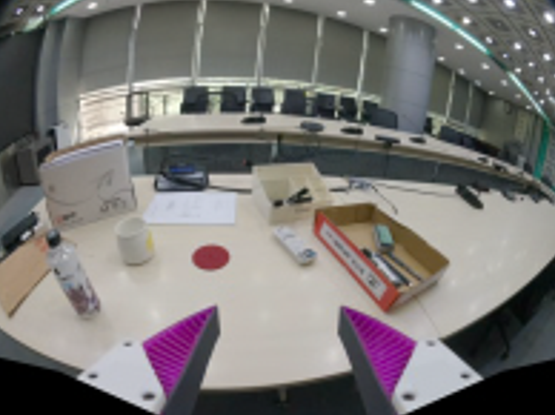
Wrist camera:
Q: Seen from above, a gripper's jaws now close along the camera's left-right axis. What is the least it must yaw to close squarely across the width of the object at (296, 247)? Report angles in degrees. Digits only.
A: 34
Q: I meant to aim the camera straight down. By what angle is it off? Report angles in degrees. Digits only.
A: 61
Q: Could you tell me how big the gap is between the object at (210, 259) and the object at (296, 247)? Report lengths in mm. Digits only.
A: 130
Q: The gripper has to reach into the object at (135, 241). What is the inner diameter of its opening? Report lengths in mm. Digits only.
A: 74
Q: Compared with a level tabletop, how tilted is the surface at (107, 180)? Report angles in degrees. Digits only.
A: 89
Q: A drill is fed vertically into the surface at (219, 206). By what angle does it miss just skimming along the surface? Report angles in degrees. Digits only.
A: 89
